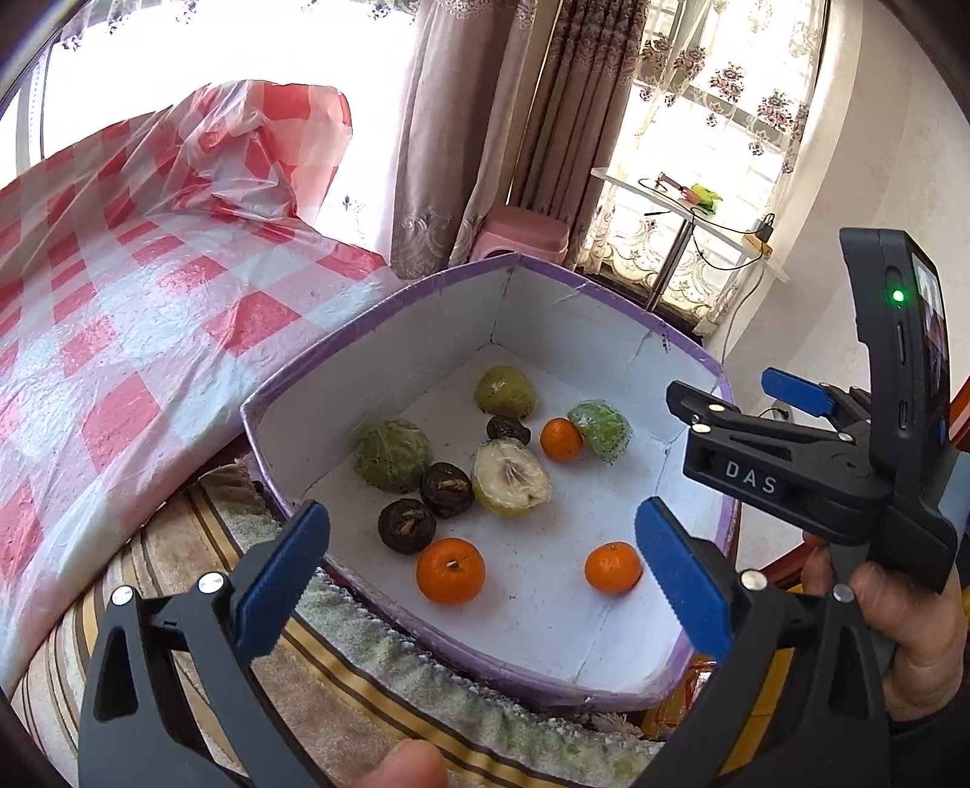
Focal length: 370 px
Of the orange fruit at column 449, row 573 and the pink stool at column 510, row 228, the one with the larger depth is the pink stool.
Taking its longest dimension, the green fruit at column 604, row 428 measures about six centimetres.
